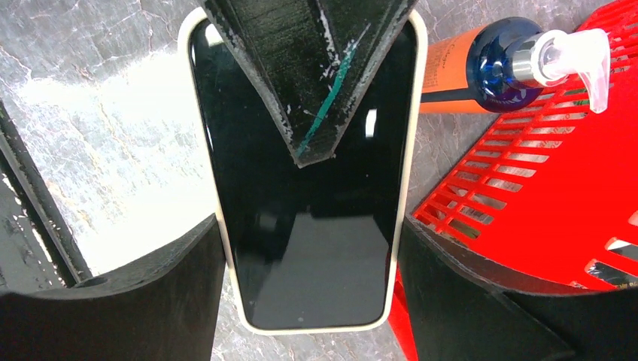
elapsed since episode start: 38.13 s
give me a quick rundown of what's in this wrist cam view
A flat, rounded rectangular object with a glossy black face and cream rim, likely a phone or phone case, sits between two black gripper fingers. A red slotted plastic basket and an orange and dark blue pump bottle are on the right. The surface underneath is a scuffed, speckled grey, with a dark strip at the left edge.
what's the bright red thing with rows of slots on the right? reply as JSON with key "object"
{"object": "plastic basket"}
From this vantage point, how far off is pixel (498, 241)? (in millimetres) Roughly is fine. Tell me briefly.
About 223 millimeters from the camera.
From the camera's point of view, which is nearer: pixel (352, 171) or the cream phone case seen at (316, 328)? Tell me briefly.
Pixel (352, 171), I think.
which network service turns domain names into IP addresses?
DNS
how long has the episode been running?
38.13 s
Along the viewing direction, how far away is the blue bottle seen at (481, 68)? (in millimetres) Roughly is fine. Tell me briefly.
Estimated at 190 millimeters.
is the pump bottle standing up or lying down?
It looks like it's lying on its side.
